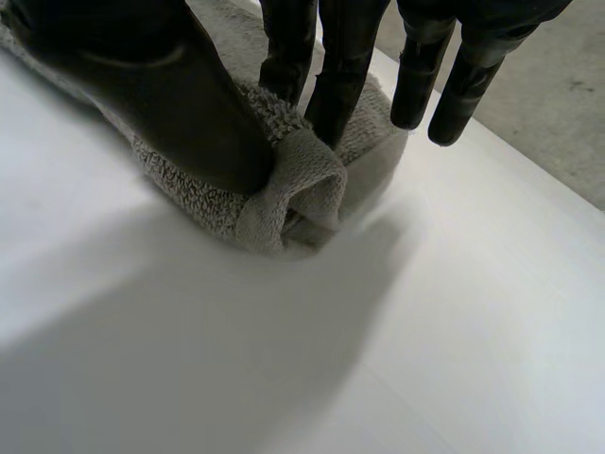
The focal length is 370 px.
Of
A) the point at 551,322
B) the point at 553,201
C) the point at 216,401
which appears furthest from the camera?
the point at 553,201

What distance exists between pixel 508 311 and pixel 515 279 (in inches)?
1.66

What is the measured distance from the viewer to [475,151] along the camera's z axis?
45.3 centimetres

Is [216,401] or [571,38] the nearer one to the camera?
[216,401]

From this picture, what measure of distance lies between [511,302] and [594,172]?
0.350 meters

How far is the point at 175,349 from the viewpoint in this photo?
0.177 meters

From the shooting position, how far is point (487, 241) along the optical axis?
33.3 centimetres

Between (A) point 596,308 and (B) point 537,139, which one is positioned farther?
(B) point 537,139

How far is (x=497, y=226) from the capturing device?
35.7cm

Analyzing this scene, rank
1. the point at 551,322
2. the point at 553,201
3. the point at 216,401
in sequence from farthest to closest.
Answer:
1. the point at 553,201
2. the point at 551,322
3. the point at 216,401

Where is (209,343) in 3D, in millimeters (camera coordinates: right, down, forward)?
(-45, 59, 184)

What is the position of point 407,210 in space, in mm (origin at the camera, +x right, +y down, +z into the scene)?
(91, -11, 313)

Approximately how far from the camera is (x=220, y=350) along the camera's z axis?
18.5cm

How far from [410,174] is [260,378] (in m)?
0.240

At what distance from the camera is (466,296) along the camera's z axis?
278 mm

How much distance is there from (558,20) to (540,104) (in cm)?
10.4

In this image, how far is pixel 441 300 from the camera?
26.6cm

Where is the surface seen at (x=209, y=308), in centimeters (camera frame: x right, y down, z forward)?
(-4.7, 4.4, 19.4)

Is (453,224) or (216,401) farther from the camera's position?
(453,224)

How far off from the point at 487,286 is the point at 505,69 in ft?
1.257

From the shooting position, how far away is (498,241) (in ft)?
1.115

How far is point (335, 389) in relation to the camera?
197 mm

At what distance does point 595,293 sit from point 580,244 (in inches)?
3.00
